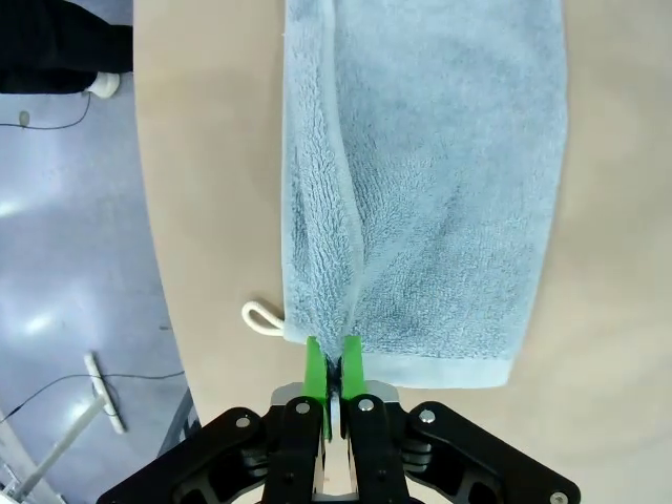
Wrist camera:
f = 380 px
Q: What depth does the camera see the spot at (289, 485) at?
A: About 3.0 in.
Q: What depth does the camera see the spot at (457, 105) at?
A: About 7.3 in.
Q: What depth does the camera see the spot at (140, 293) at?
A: About 53.5 in.
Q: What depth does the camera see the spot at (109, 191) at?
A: About 48.1 in.
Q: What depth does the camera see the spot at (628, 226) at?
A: About 7.7 in.
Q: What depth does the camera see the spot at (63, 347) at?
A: About 61.1 in.
